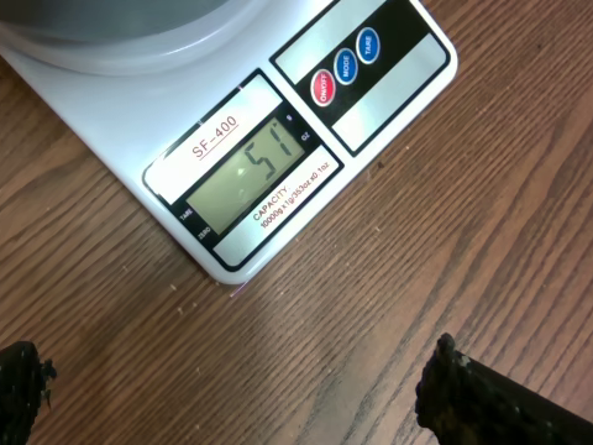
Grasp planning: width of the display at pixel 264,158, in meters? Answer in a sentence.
The display at pixel 264,158 is roughly 0.020 meters across.

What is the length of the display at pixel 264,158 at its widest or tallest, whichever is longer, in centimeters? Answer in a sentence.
Physically, the display at pixel 264,158 is about 5.1 centimeters in length.

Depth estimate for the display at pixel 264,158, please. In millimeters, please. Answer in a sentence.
The z-distance from the camera to the display at pixel 264,158 is 167 millimeters.

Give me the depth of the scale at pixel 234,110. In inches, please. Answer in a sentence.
From the lens, the scale at pixel 234,110 is about 6.5 inches away.

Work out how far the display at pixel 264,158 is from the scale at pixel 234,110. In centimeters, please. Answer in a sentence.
The scale at pixel 234,110 lies at a distance from the display at pixel 264,158 of about 2.3 centimeters.

